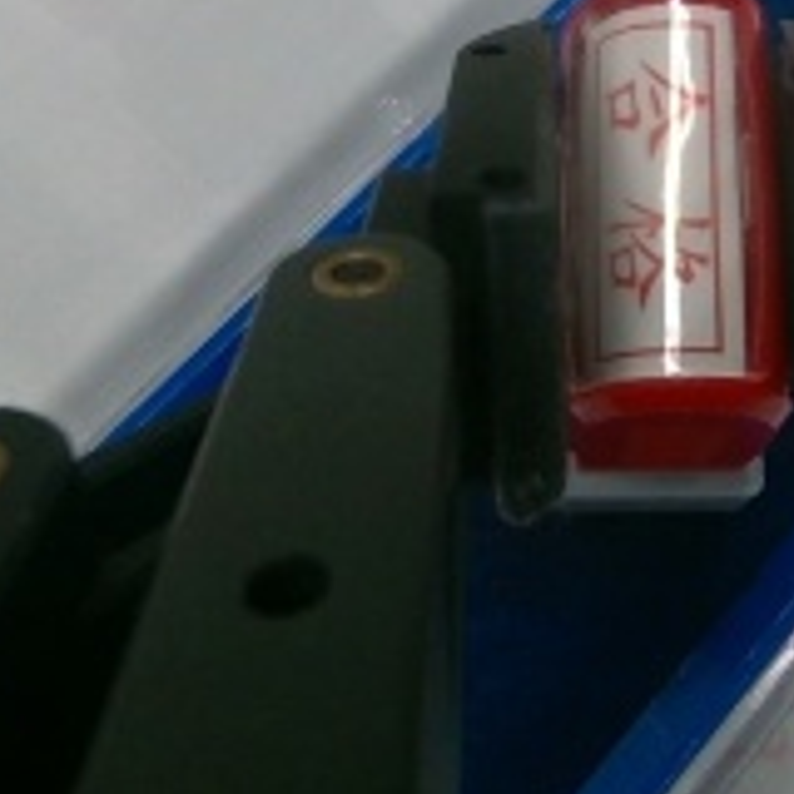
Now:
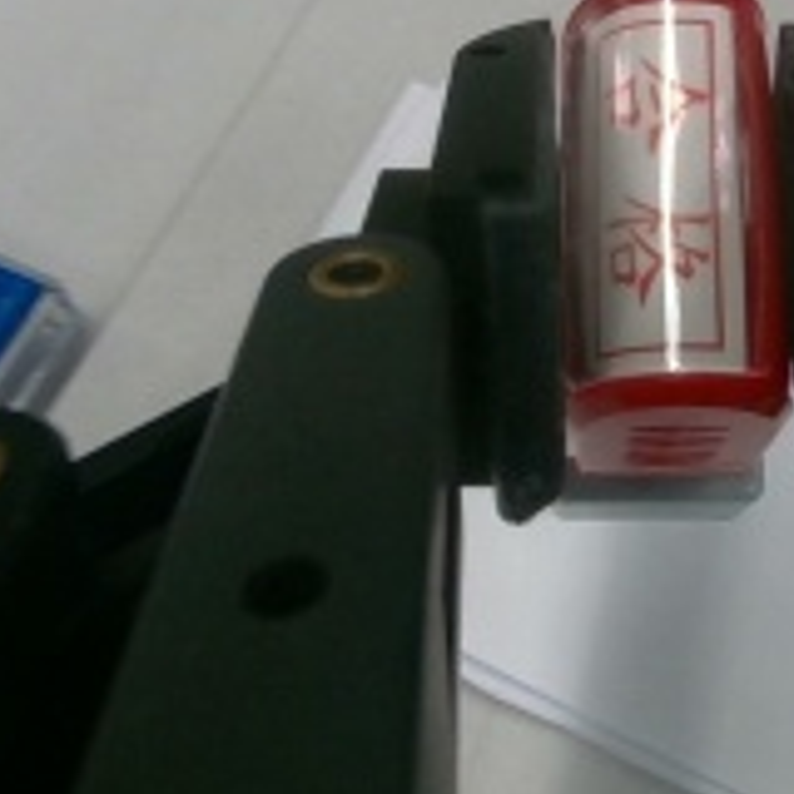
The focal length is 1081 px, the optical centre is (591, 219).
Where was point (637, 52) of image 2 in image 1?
moved
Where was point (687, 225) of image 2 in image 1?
moved
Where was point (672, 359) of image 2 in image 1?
moved
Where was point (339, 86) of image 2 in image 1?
out of view
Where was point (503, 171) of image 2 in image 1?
on the gripper
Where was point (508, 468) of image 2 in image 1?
on the gripper
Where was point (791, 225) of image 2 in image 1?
on the gripper
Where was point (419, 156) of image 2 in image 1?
out of view
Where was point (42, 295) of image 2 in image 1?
out of view
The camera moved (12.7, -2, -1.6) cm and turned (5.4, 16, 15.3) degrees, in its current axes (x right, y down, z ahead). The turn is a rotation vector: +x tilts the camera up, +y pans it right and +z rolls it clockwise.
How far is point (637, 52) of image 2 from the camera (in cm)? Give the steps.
In image 1: it moved, so can't triangulate
Estimated depth ≈ 10.5 cm
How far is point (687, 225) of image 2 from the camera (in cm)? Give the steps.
In image 1: it moved, so can't triangulate
Estimated depth ≈ 9.9 cm
